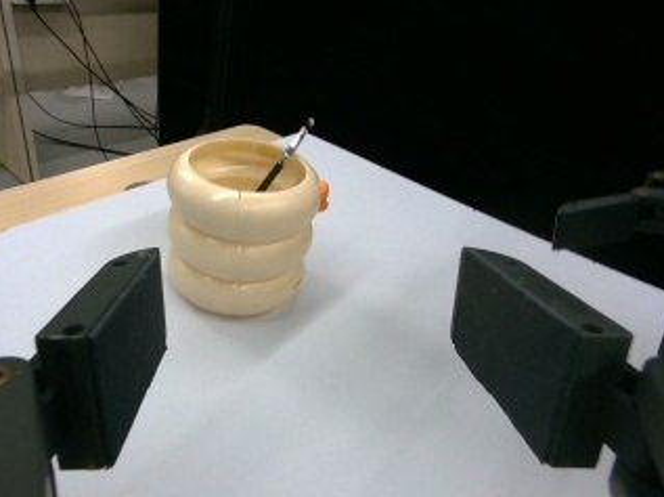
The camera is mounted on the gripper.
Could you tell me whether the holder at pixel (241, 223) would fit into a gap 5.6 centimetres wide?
No.
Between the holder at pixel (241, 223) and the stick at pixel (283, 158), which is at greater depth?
The stick.
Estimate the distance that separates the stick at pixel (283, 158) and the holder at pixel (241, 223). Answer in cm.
7.7 centimetres.
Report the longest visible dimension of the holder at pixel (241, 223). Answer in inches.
5.1 inches.
